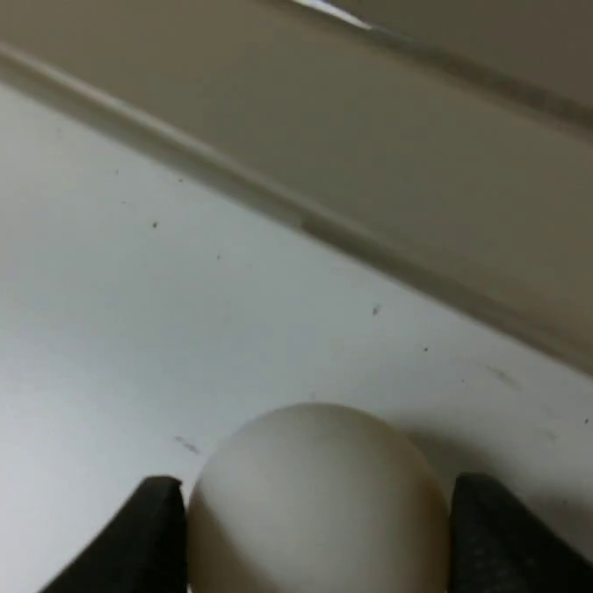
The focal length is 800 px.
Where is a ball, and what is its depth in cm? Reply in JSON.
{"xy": [318, 515], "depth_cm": 10.6}
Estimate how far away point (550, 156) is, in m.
0.15
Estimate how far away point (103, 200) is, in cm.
16.4
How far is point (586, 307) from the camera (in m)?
0.15
